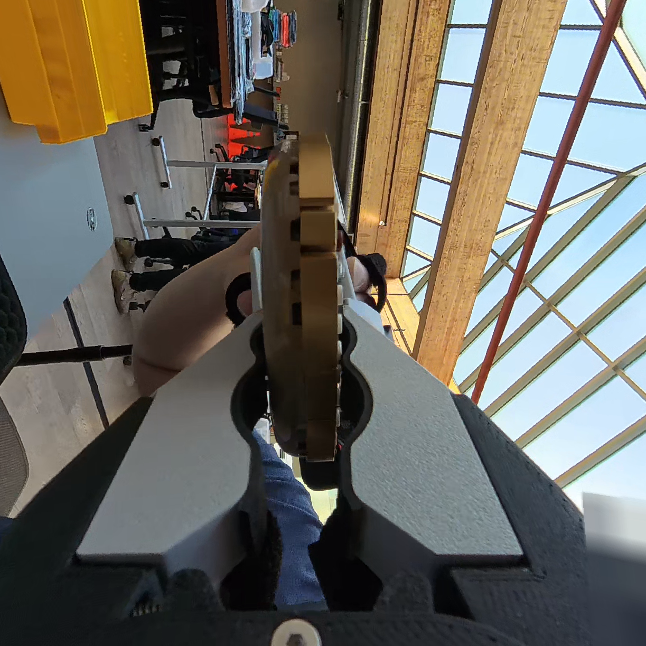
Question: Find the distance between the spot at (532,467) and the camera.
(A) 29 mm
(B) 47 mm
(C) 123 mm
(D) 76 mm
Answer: D

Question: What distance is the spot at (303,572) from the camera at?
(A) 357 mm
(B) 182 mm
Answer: A

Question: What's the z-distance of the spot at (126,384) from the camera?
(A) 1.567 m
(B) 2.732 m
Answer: B

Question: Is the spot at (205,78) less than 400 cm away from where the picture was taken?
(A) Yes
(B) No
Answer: A

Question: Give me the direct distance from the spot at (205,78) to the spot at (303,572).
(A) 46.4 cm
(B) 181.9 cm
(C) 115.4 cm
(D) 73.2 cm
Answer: B

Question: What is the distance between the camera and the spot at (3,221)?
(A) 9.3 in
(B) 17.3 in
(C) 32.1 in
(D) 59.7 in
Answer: B

